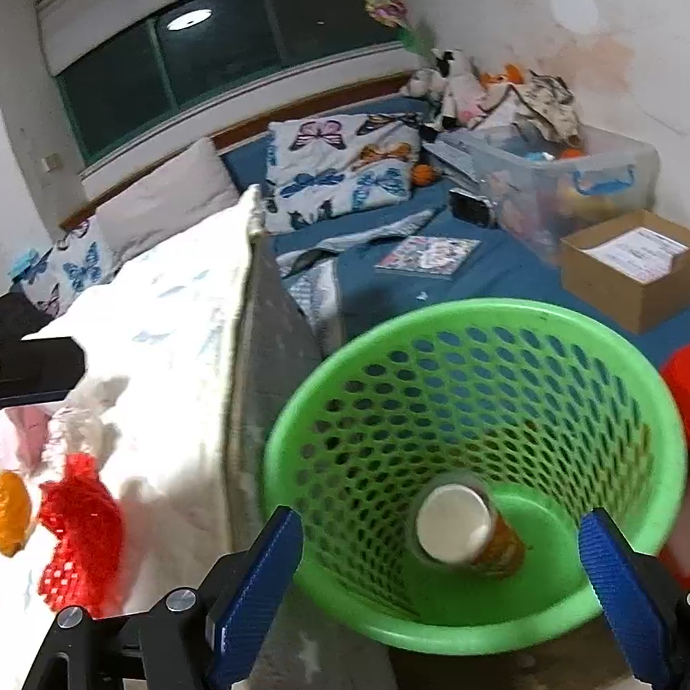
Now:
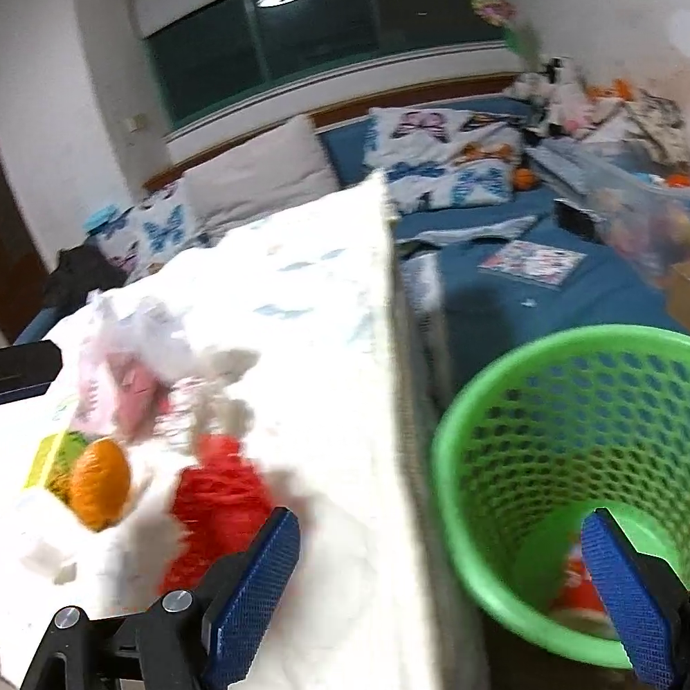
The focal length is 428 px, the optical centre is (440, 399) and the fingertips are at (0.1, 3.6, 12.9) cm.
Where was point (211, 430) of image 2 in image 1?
[80, 452]
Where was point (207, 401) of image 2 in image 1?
[77, 427]
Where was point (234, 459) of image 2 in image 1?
[89, 475]
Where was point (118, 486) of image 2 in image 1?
[19, 512]
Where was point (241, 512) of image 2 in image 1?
[96, 525]
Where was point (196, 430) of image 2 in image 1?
[67, 453]
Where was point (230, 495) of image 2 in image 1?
[88, 510]
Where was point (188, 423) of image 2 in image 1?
[62, 448]
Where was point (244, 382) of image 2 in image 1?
[116, 407]
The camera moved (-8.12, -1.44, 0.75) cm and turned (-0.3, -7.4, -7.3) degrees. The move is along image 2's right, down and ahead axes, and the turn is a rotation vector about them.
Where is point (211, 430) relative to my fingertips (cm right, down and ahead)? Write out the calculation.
Match in image 1: (80, 452)
Lens distortion: too large to triangulate
Estimated depth ≈ 25.6 cm
Right of the camera ≈ -15.3 cm
Down from the camera ≈ 2.1 cm
From the fingertips = (right, down, depth) - fingertips = (-15.3, 2.1, 25.6) - (0.1, 3.6, 12.9) = (-15.4, -1.5, 12.7) cm
Between the fingers? no
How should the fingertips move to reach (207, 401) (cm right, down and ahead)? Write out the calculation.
Match in image 1: (77, 427)
Lens distortion: too large to triangulate
Estimated depth ≈ 25.7 cm
Right of the camera ≈ -15.6 cm
Down from the camera ≈ 0.1 cm
From the fingertips = (right, down, depth) - fingertips = (-15.6, 0.1, 25.7) - (0.1, 3.6, 12.9) = (-15.7, -3.5, 12.8) cm
Between the fingers? no
